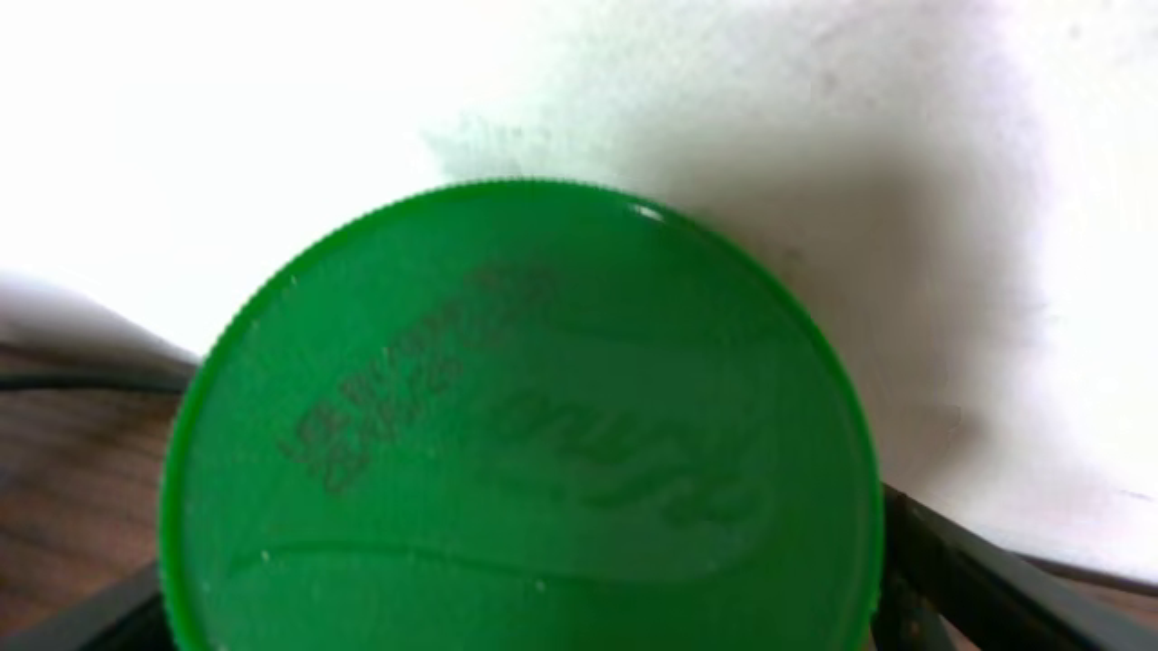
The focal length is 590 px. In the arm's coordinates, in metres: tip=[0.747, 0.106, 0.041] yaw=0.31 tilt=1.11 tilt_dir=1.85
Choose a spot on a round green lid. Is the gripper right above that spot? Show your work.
Round green lid: at (525, 416)
Where the gripper would land: (572, 538)
Error right in the picture ≈ -0.008 m
Error up in the picture ≈ 0.004 m
Picture right, in the arm's axes = (cos(yaw), sin(yaw)) = (cos(0.31), sin(0.31)) = (0.952, 0.305)
Picture up, in the arm's axes = (-sin(yaw), cos(yaw)) = (-0.305, 0.952)
Move = error right × picture right + error up × picture up = -0.008 × (0.952, 0.305) + 0.004 × (-0.305, 0.952) = (-0.009, 0.001) m
Target = tip + move = (0.747, 0.106) + (-0.009, 0.001) = (0.738, 0.107) m
Length of the move = √((-0.009)² + 0.001²) = 0.009 m
Lined up (within 0.02 m)? 0.009 < 0.02, so yes
